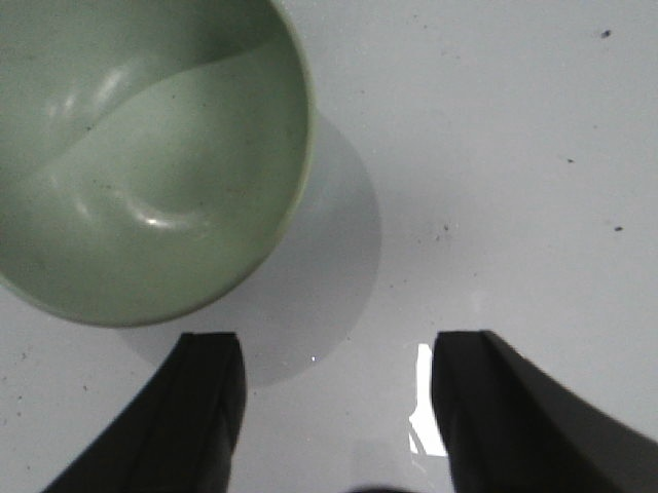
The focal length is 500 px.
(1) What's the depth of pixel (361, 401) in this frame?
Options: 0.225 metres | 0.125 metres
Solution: 0.225 metres
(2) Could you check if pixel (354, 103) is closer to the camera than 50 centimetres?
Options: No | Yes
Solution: Yes
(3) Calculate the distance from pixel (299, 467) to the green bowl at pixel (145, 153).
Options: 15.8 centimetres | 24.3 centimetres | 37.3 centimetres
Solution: 15.8 centimetres
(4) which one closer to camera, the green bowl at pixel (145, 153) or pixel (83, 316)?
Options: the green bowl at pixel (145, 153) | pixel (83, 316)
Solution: pixel (83, 316)
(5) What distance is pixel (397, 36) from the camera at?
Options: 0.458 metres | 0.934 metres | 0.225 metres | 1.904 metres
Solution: 0.225 metres
